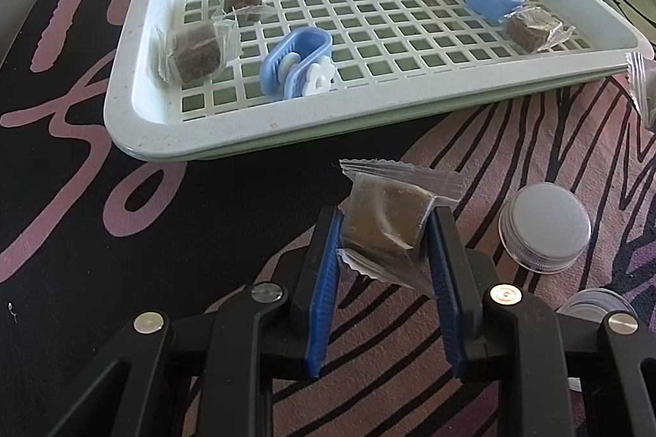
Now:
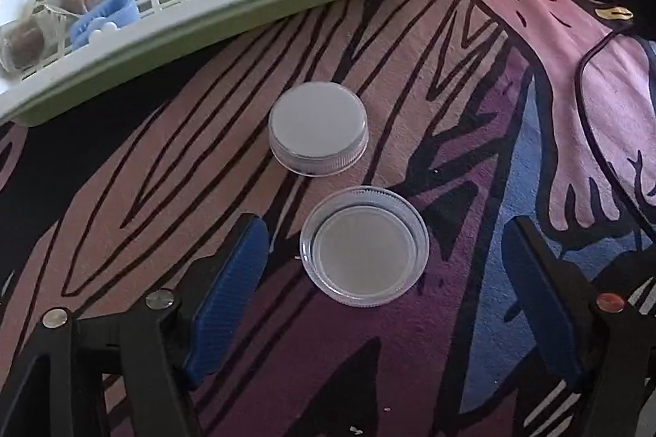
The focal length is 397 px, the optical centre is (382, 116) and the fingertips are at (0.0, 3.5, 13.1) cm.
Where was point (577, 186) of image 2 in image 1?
out of view
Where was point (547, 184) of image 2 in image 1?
out of view
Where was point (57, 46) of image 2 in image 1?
[233, 67]
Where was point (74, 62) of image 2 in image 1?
[297, 113]
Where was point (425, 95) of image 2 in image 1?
[618, 204]
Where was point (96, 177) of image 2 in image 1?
[299, 243]
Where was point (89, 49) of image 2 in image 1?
[318, 104]
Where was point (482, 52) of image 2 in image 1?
[653, 167]
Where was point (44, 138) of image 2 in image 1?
[207, 178]
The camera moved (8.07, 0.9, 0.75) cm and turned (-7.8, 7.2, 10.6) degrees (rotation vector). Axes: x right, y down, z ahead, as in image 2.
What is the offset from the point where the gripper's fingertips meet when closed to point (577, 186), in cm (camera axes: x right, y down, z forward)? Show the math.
In image 1: out of view, so can't triangulate
Depth by eye: about 15.3 cm
Right of the camera: about 8.4 cm
Down from the camera: about 3.0 cm
Offset = (right, down, depth) - fingertips = (8.4, 3.0, 15.3) - (0.0, 3.5, 13.1) = (8.4, -0.5, 2.2) cm
Between the fingers? no
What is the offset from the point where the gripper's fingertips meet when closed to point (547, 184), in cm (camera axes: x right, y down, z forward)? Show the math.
In image 1: out of view, so can't triangulate
Depth by eye: about 15.3 cm
Right of the camera: about 6.9 cm
Down from the camera: about 2.8 cm
Offset = (right, down, depth) - fingertips = (6.9, 2.8, 15.3) - (0.0, 3.5, 13.1) = (6.9, -0.7, 2.2) cm
Between the fingers? no
